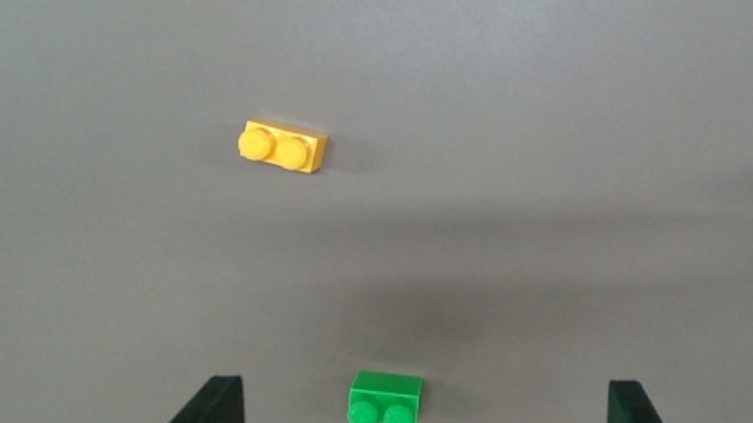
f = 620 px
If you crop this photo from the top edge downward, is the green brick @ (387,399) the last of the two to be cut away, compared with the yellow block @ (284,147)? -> yes
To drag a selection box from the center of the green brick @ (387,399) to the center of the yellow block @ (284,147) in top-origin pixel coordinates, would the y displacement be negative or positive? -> negative
